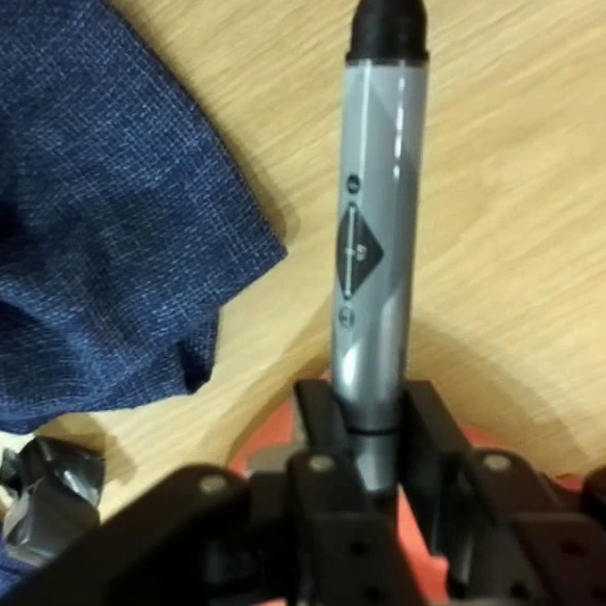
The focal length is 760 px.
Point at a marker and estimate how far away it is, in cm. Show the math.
Position in the image: (380, 210)
Edges: (336, 238), (414, 242)
Span in the image = √((414 - 336)² + (242 - 238)²) = 78 px
Actual span ≈ 1.5 cm
Depth = focal length × actual span / span in the image = 760 × 1.5 / 78 = 14.6 cm
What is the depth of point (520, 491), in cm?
12.0
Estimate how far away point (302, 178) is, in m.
0.353
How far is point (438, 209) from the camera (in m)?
0.355
